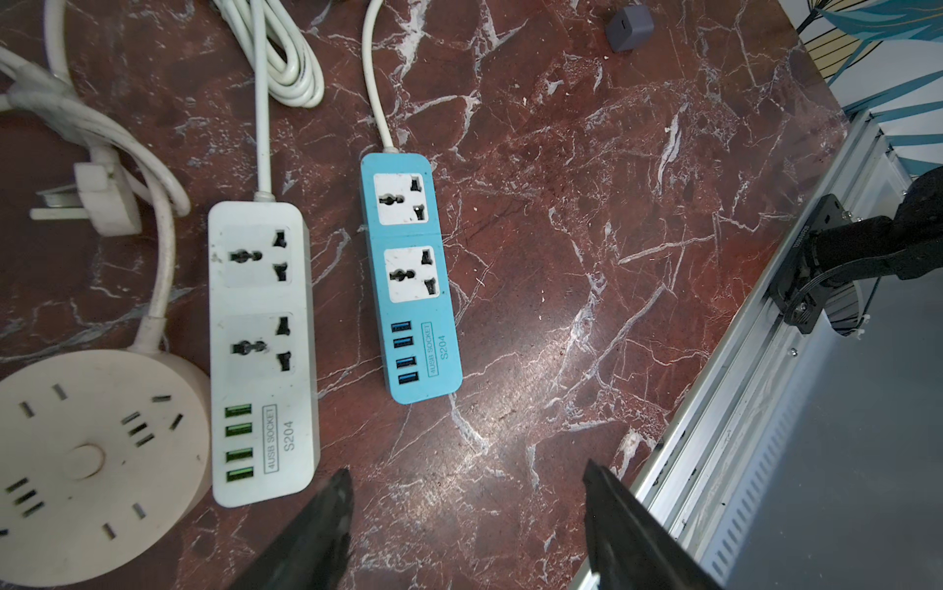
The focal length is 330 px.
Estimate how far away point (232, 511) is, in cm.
19.9
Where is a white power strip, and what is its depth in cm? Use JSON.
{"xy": [266, 441], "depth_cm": 18.4}
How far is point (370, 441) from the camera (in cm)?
22.9
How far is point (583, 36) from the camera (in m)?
0.349
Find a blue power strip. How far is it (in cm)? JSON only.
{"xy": [401, 212], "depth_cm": 22.7}
